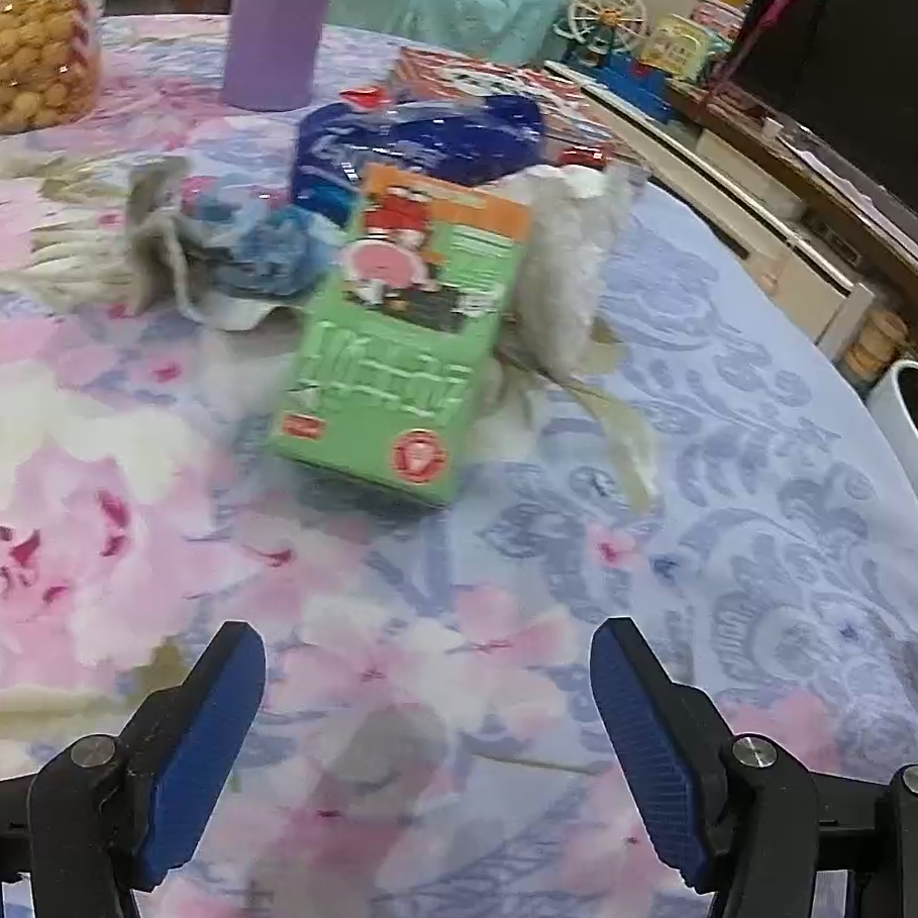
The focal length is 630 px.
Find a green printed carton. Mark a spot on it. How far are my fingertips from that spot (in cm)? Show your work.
Where the fingertips would meet: at (419, 633), depth ≈ 13.1 cm
Green printed carton: at (403, 323), depth ≈ 15.5 cm
Ahead = object depth − fingertip depth = 15.5 − 13.1 = 2.4 cm
Right of the fingertips ≈ -0.4 cm
Down from the fingertips ≈ -7.2 cm
Straight-line distance = √(ahead² + right² + down²) = √(2.4² + (-0.4)² + (-7.2)²) = 7.6 cm
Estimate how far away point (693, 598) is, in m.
0.178
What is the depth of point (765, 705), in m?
0.159
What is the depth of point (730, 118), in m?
1.173
